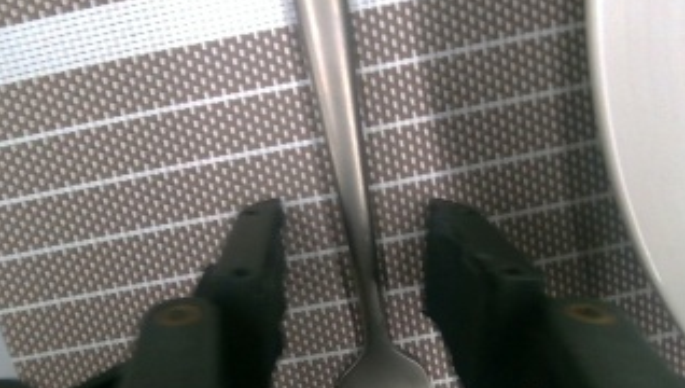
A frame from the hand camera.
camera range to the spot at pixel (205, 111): 101 millimetres
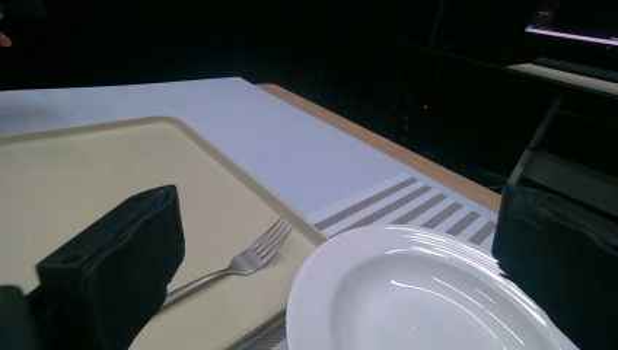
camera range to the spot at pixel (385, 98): 1785 millimetres
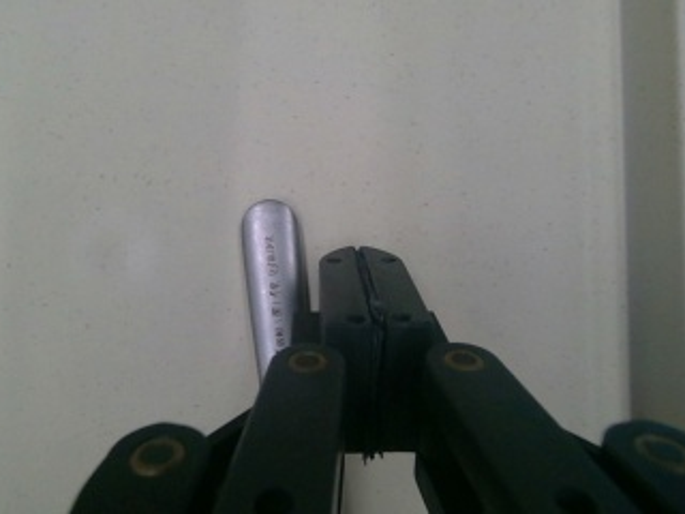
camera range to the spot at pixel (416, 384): 74 millimetres
